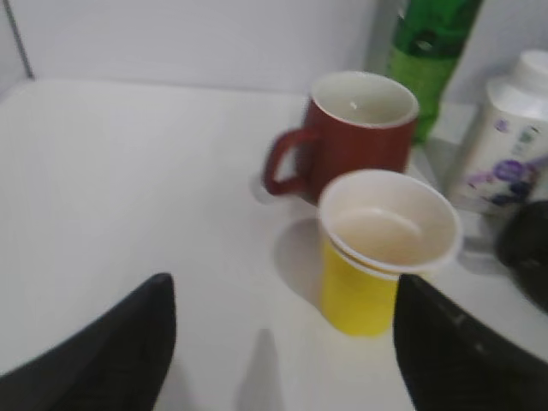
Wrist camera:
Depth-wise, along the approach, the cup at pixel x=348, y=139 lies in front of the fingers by 186 millimetres.
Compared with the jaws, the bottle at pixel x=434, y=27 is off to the right.
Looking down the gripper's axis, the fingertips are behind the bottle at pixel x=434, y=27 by 249 millimetres.
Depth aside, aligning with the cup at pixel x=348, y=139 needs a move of 49 millimetres to the right and 2 millimetres up.
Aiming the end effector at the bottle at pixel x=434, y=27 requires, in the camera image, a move up.
